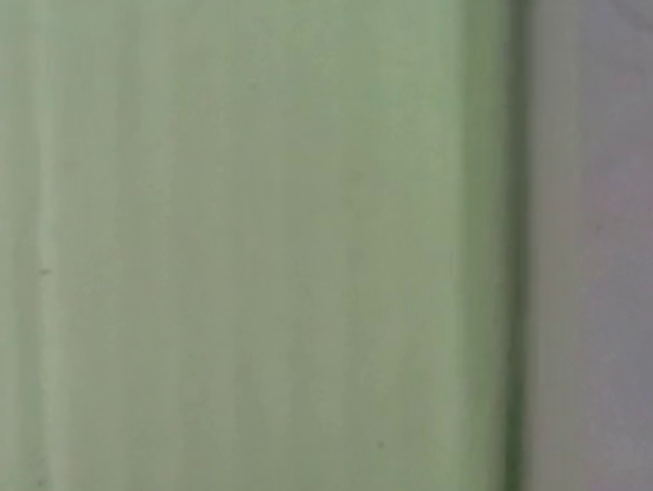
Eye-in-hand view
What's the depth of point <148, 246> in this frame?
A: 12.3 cm B: 5.7 cm C: 26.5 cm
-> B: 5.7 cm
How far back from the lens is point <626, 385>?
A: 29.6 cm B: 9.7 cm C: 16.9 cm
-> C: 16.9 cm
How far is point <325, 257> from point <148, 246>?
-> 1.2 cm.
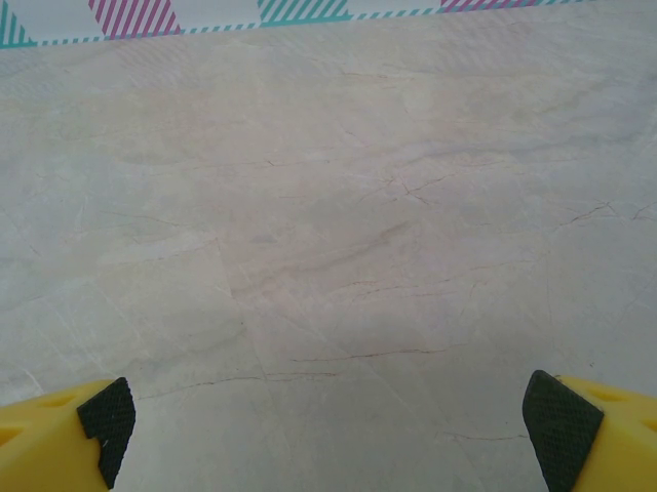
What's the depth of point <291, 331> in this frame?
A: 17.9 cm B: 32.8 cm C: 59.9 cm D: 109.4 cm
-> A: 17.9 cm
How far back from the lens is point <350, 454>?
A: 14.6 cm B: 57.9 cm C: 7.3 cm D: 29.1 cm
-> A: 14.6 cm
How far is point <300, 388> from point <73, 321>?
A: 11.9 cm B: 7.3 cm
-> A: 11.9 cm
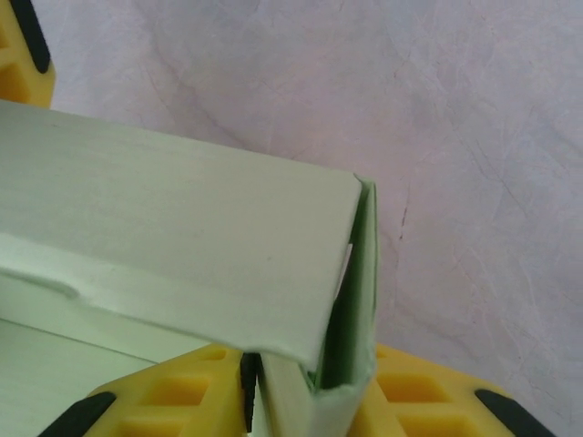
What's the depth of point <376, 26> in this frame?
A: 22.5 cm B: 11.0 cm
-> A: 22.5 cm
How far back from the lens is point <76, 96>?
A: 19.4 cm B: 8.9 cm
-> A: 19.4 cm
How far is point <395, 347> from point <174, 142>?
A: 8.0 cm B: 5.2 cm C: 19.4 cm D: 12.5 cm
-> D: 12.5 cm
